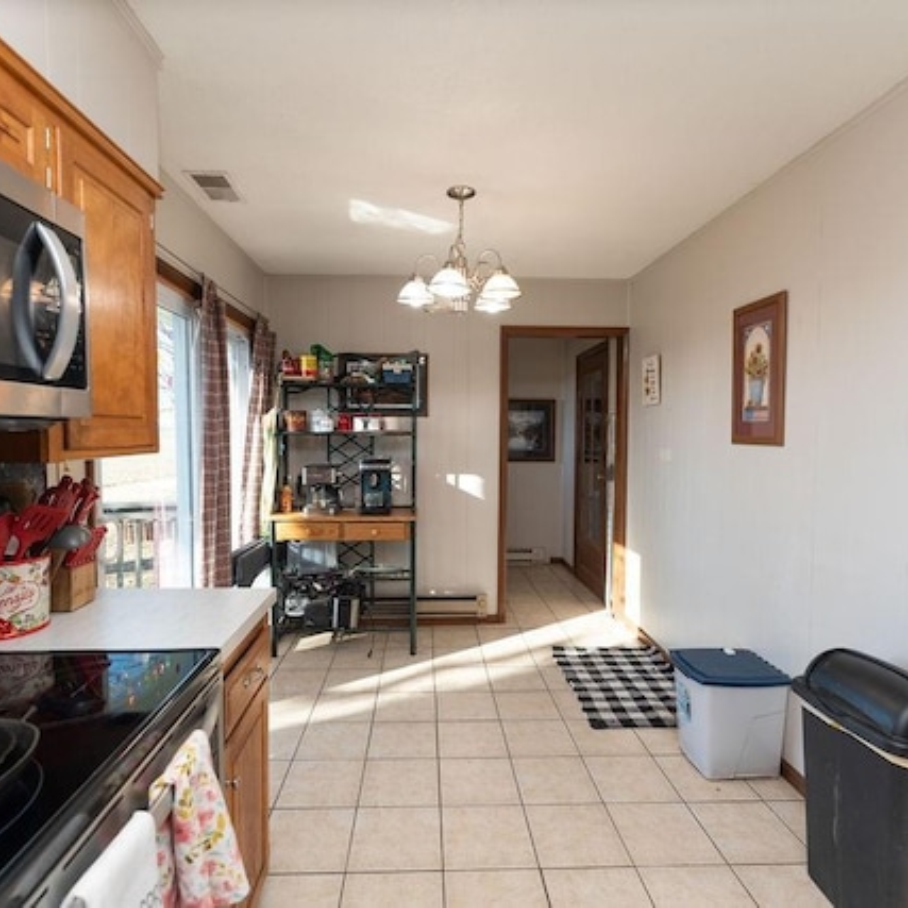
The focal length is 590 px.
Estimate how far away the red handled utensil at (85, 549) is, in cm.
153.7
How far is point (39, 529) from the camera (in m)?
1.343
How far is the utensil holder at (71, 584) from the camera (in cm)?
152.0
